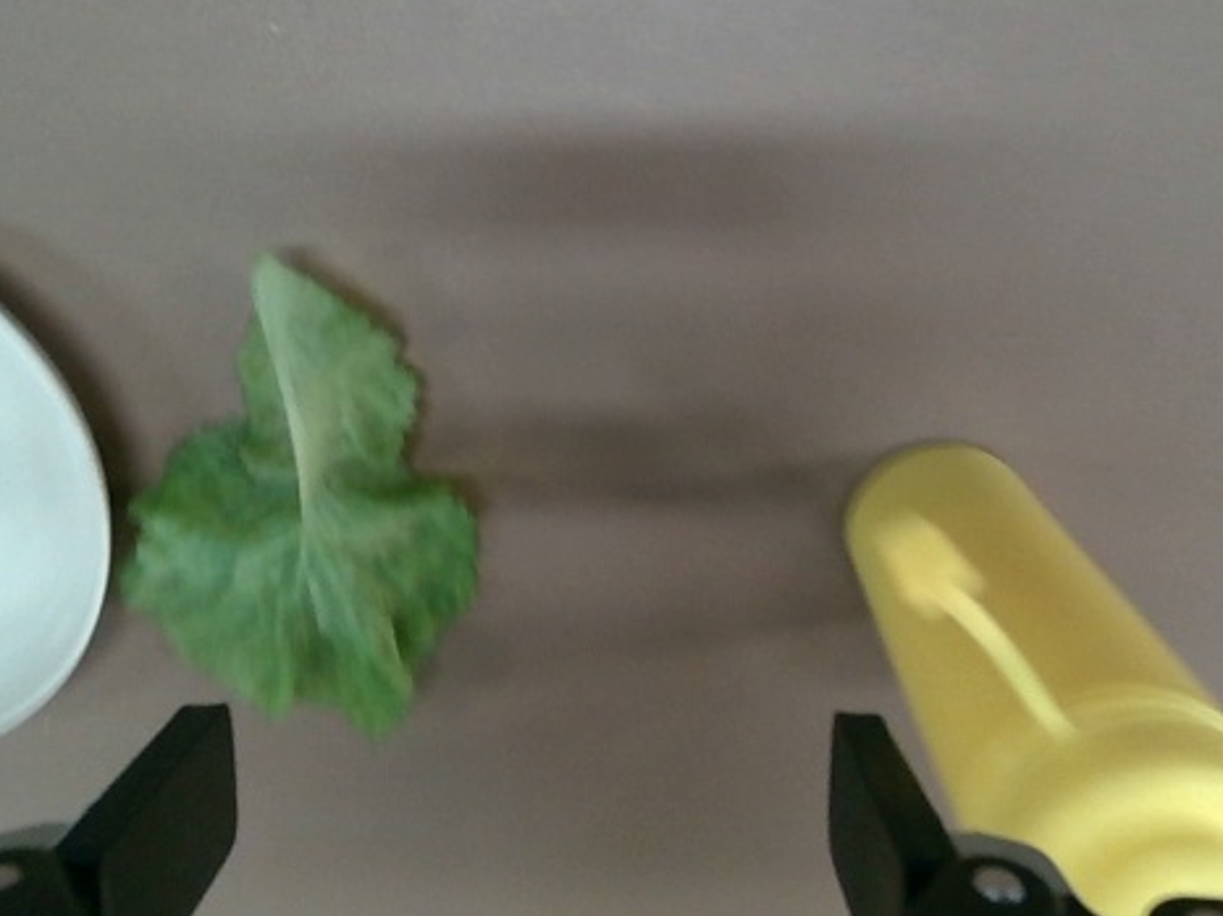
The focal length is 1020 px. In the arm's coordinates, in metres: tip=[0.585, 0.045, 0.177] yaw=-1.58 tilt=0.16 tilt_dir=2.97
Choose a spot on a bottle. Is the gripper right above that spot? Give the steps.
Bottle: at (1077, 707)
Going straight down, the gripper lands at: (586, 394)
Offset right in the image ≈ 0.107 m
Offset up in the image ≈ -0.026 m
Image right, in the arm's axes = (cos(yaw), sin(yaw)) = (cos(-1.58), sin(-1.58)) = (-0.009, -1.000)
Image up, in the arm's axes = (-sin(yaw), cos(yaw)) = (1.000, -0.009)
Move = offset right · image right + offset up · image up = 0.107 · (-0.009, -1.000) + (-0.026) · (1.000, -0.009) = (-0.027, -0.107) m
Target = tip + move = (0.585, 0.045) + (-0.027, -0.107) = (0.558, -0.062) m
Distance to move = √((-0.027)² + (-0.107)²) = 0.110 m
Lined up (within 0.02 m)? 0.110 ≥ 0.02, so no
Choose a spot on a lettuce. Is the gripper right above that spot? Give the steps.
Lettuce: at (303, 523)
Going straight down, the gripper lands at: (586, 394)
Offset right in the image ≈ -0.095 m
Offset up in the image ≈ -0.039 m
Image right, in the arm's axes = (cos(yaw), sin(yaw)) = (cos(-1.58), sin(-1.58)) = (-0.009, -1.000)
Image up, in the arm's axes = (-sin(yaw), cos(yaw)) = (1.000, -0.009)
Move = offset right · image right + offset up · image up = -0.095 · (-0.009, -1.000) + (-0.039) · (1.000, -0.009) = (-0.038, 0.095) m
Target = tip + move = (0.585, 0.045) + (-0.038, 0.095) = (0.547, 0.140) m
Distance to move = √((-0.038)² + 0.095²) = 0.102 m
Lined up (within 0.02 m)? 0.102 ≥ 0.02, so no
